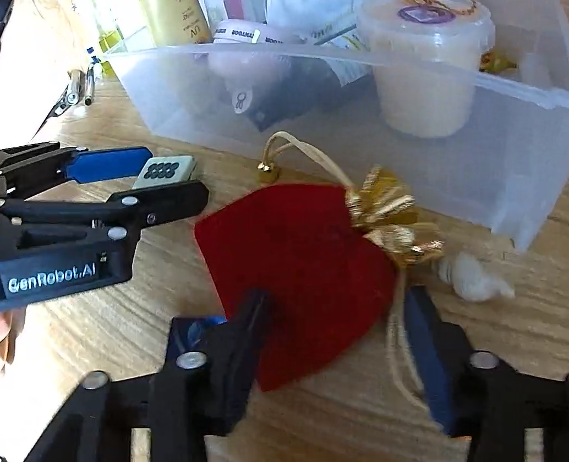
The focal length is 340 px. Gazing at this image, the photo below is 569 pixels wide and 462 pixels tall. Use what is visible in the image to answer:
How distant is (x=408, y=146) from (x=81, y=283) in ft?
0.43

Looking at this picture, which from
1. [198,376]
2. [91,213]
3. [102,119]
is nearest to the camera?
[198,376]

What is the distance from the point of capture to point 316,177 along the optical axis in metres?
0.17

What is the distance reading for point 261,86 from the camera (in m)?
0.13

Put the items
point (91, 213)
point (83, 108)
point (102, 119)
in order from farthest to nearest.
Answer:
point (83, 108)
point (102, 119)
point (91, 213)

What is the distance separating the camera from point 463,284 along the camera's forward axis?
113 mm

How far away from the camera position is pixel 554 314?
0.333 ft

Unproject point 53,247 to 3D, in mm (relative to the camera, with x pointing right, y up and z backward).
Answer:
(-81, -6, -99)

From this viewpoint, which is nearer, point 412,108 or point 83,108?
point 412,108

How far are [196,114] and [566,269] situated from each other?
0.667 ft

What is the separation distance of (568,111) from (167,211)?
0.531 feet

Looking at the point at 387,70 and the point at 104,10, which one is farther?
the point at 104,10

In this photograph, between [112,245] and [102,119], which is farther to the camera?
[102,119]

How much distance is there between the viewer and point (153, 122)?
0.735 ft

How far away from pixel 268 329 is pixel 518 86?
111mm

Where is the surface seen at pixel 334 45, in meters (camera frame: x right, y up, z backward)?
(0.025, 0.102, -0.167)

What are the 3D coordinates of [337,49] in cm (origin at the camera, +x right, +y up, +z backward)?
(1.6, 6.1, -10.2)

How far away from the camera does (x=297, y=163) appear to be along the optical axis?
0.17 m

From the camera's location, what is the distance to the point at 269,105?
14.2cm

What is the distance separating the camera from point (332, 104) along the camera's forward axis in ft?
0.40

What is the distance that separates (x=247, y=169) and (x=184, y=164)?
36mm

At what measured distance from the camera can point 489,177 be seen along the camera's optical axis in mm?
107

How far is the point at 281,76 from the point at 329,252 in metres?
0.07
